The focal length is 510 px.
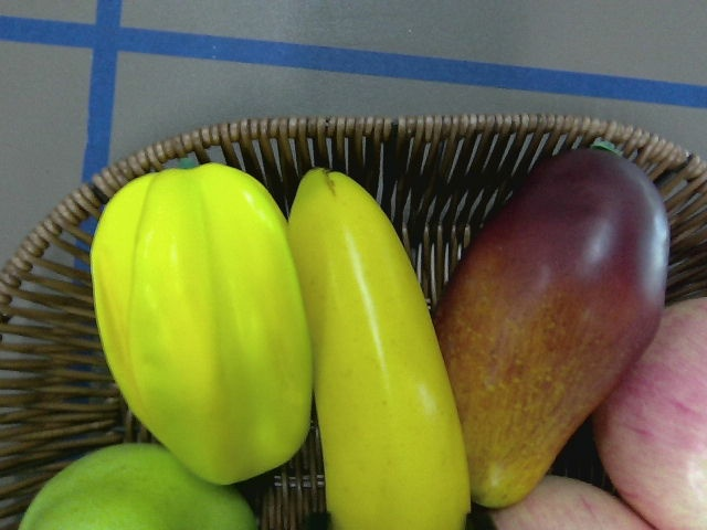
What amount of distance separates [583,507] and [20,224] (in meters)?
0.234

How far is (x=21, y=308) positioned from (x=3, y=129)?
0.083 m

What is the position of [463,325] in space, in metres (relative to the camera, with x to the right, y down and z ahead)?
(0.036, 0.020, 0.167)

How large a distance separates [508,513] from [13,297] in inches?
7.07

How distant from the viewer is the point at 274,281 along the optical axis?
0.460 ft

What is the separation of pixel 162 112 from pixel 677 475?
22.4cm

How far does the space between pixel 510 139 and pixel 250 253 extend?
0.334ft

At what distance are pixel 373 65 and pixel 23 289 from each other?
0.519 feet

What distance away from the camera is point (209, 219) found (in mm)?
138

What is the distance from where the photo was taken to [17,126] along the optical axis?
0.678ft

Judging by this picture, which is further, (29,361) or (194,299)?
(29,361)

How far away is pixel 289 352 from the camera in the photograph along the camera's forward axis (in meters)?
0.142

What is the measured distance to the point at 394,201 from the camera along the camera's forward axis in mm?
204

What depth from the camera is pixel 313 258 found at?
142 millimetres

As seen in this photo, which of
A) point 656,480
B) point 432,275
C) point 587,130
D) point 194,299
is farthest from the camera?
point 432,275

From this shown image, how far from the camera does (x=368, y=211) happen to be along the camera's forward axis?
0.487 feet

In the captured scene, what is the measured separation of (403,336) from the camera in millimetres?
136

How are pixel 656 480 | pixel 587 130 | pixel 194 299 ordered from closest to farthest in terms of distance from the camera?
1. pixel 194 299
2. pixel 656 480
3. pixel 587 130

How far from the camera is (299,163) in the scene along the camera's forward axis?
0.601ft

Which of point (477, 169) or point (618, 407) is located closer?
point (618, 407)

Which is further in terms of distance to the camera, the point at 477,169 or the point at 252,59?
the point at 252,59

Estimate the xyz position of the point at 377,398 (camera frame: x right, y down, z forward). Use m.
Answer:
(0.006, 0.035, 0.132)

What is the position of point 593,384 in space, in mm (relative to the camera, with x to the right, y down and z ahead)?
(73, 37, 155)
